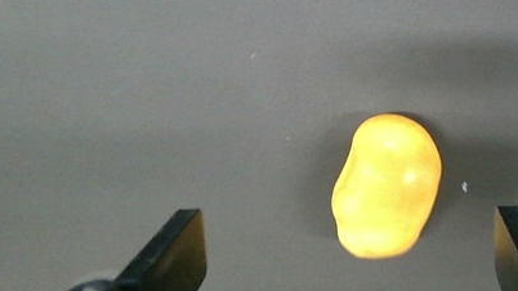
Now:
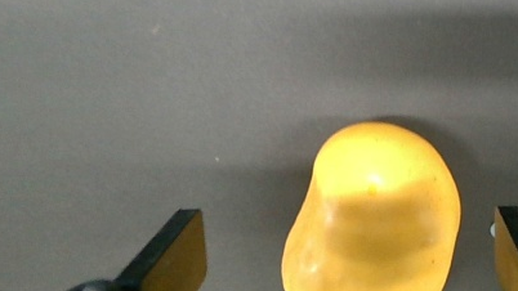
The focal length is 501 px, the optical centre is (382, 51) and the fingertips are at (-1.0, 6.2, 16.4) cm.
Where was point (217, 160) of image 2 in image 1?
[287, 139]
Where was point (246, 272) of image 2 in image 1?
[303, 213]
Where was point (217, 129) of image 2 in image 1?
[288, 119]
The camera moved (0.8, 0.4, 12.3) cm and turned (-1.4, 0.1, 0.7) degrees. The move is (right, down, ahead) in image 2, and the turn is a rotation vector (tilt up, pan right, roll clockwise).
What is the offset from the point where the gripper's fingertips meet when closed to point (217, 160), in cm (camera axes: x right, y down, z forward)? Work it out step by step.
Match in image 1: (287, 139)
Lens distortion: small
With the camera's turn undone = (287, 139) rotated by (1.4, -0.1, -0.7) degrees = (287, 128)
Disparity in x = 287 - 217 = 70 px
Pixels from centre = 287 - 382 = -95 px
Depth = (focal length × move right - pixels from centre × move ahead) / disparity = (501 × 0.8 - (-95) × 12.3) / 70 = (400.8 - (-1168.5)) / 70 = 1569.3 / 70 = 22.4 cm
Right of the camera = (x - centre x) × depth / focal length = (217 - 382) × 22.4 / 501 = -7.4 cm
Down from the camera = (y - centre y) × depth / focal length = (160 - 51) × 22.4 / 501 = 4.9 cm
From the fingertips = (right, down, depth) - fingertips = (-7.4, 4.9, 22.4) - (-1.0, 6.2, 16.4) = (-6.4, -1.3, 6.0) cm
Between the fingers? no
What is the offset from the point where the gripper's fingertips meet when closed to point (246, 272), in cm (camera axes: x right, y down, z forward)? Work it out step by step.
Match in image 1: (303, 213)
Lens distortion: small
With the camera's turn undone = (303, 213) rotated by (1.4, -0.1, -0.7) degrees = (305, 201)
Disparity in y = 201 - 272 = -71 px
Pixels from centre = 201 - 51 = 150 px
Depth = (focal length × move down - pixels from centre × move ahead) / disparity = (501 × 0.4 - 150 × 12.3) / (-71) = (200.4 - 1845) / (-71) = -1644.6 / (-71) = 23.2 cm
Right of the camera = (x - centre x) × depth / focal length = (246 - 382) × 23.2 / 501 = -6.3 cm
Down from the camera = (y - centre y) × depth / focal length = (272 - 51) × 23.2 / 501 = 10.2 cm
From the fingertips = (right, down, depth) - fingertips = (-6.3, 10.2, 23.2) - (-1.0, 6.2, 16.4) = (-5.3, 4.0, 6.8) cm
Between the fingers? no
